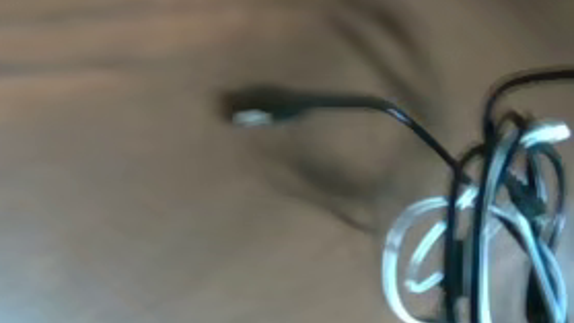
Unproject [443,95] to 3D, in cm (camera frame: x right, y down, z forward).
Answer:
(8.6, -3.6, 36.4)

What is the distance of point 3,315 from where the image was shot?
0.236m

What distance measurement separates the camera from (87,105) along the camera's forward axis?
25.0 cm

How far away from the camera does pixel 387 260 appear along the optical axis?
346mm

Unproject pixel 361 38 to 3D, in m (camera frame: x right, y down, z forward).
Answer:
(0.036, -0.060, 0.328)

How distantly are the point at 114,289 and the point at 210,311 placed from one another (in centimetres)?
4.5

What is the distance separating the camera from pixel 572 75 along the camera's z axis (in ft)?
1.429

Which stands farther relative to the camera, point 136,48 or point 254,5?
point 254,5

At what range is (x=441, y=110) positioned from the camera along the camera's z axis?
36.4 cm

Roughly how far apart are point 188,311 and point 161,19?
0.119 metres

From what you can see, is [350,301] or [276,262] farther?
[350,301]

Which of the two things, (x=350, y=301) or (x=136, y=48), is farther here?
(x=350, y=301)

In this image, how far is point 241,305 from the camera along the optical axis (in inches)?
11.58

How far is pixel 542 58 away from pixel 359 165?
6.53 inches

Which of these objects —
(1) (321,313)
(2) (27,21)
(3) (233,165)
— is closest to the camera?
(2) (27,21)

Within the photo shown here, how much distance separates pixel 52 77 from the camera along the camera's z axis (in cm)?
24.2

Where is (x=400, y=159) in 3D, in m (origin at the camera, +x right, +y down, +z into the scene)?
(0.059, -0.001, 0.347)

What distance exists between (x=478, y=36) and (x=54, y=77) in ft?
0.787

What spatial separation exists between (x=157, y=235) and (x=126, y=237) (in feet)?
0.043

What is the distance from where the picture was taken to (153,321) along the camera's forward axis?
10.62 inches

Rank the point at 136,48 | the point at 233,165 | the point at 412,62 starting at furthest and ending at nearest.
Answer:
the point at 412,62 → the point at 233,165 → the point at 136,48

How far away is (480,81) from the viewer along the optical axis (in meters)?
0.383

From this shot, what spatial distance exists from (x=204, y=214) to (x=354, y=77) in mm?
103
